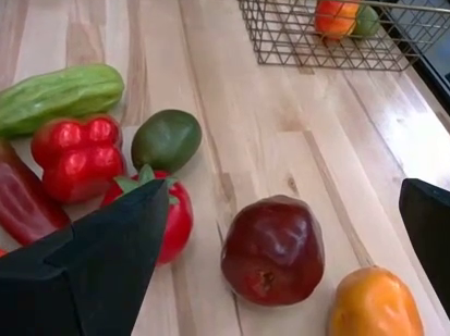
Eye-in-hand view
[request] To switch this shot from landscape to portrait, suppose you rotate it a quarter turn to the right, clockwise. Would the dark green avocado then sit above or below the red bell pepper @ (77, 158)?
[A] below
[B] above
[reply] [A] below
[request] Sideways bump of the dark green avocado with the gripper: trailing edge is left or right, camera view?
[A] left
[B] right
[reply] [B] right
[request] Which way, right or left in the camera's view, would the dark maroon fruit @ (271, 250) move if kicked on the side turned away from the long red chili @ (5, 191)?
[A] left
[B] right
[reply] [A] left
[request] A tight bounding box around the orange fruit @ (381, 302) must grow to also include the dark maroon fruit @ (271, 250). Which side edge has to be pushed outward, the left or right one?
[A] right
[B] left
[reply] [B] left
[request] If the robot finishes with the long red chili @ (5, 191) and moves on to the orange fruit @ (381, 302), is its sideways motion in the image to the right or left?
[A] left
[B] right
[reply] [B] right
